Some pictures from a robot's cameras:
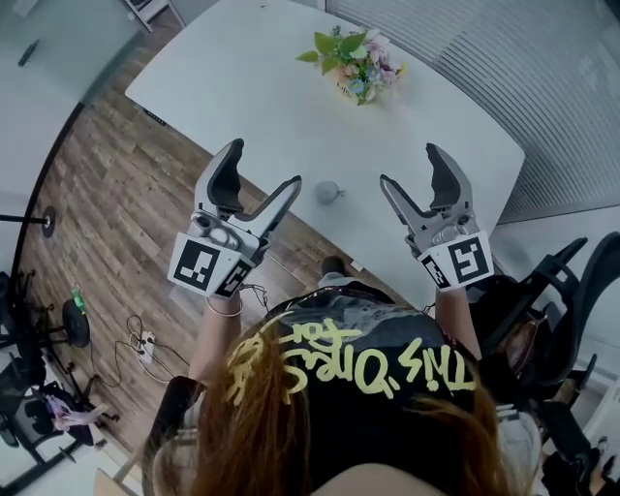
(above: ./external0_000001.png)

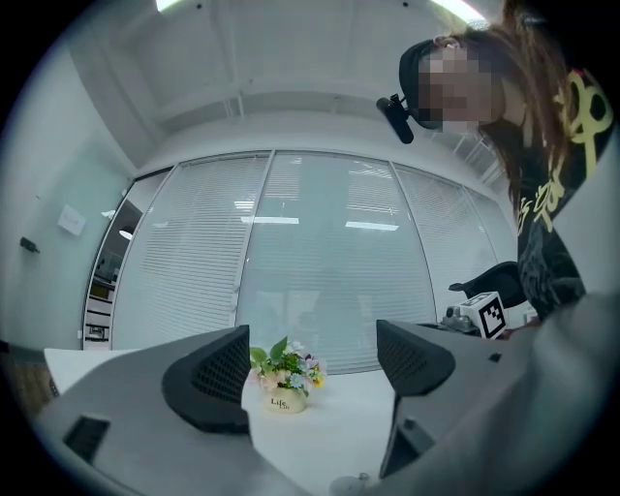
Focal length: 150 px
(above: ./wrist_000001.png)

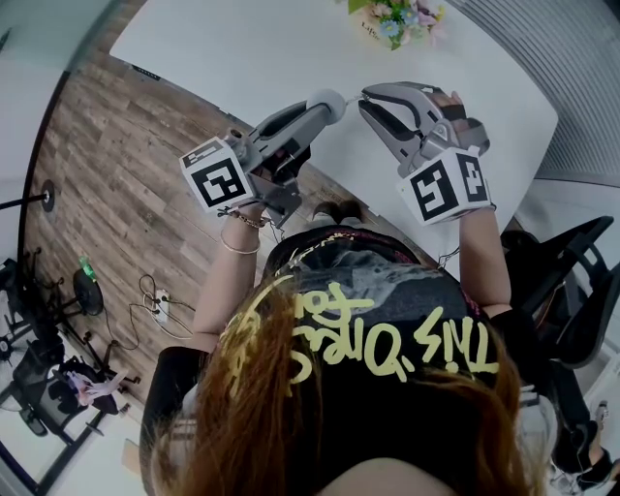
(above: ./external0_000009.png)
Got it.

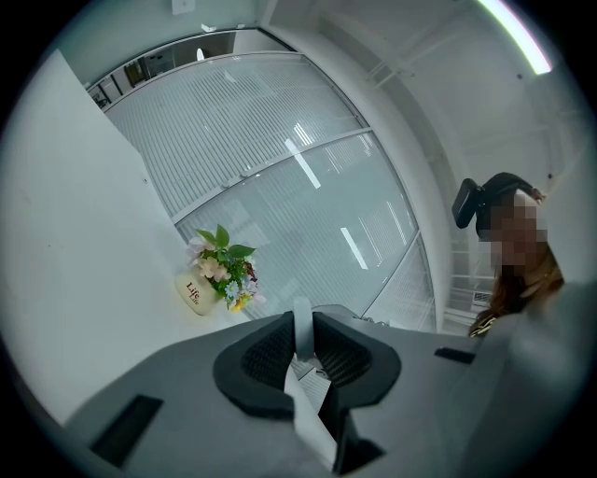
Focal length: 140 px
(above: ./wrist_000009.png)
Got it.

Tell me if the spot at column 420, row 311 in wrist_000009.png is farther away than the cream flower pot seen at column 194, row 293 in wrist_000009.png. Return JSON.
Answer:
{"value": true}
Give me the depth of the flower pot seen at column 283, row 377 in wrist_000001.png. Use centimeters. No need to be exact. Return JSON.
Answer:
{"value_cm": 30}
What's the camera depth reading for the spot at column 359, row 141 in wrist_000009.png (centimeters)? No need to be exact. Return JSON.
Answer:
{"value_cm": 90}
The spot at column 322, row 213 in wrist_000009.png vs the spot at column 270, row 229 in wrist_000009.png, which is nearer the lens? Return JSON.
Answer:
{"value": "spot at column 270, row 229 in wrist_000009.png"}
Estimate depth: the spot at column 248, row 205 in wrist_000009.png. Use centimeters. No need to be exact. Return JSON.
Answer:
{"value_cm": 60}
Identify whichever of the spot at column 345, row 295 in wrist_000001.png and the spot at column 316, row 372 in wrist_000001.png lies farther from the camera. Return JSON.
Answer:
{"value": "spot at column 345, row 295 in wrist_000001.png"}
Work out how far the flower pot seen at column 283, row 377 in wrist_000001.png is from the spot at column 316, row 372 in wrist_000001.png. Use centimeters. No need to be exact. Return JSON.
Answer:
{"value_cm": 9}
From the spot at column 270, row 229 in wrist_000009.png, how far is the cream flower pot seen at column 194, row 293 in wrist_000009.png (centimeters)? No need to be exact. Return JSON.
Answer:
{"value_cm": 43}
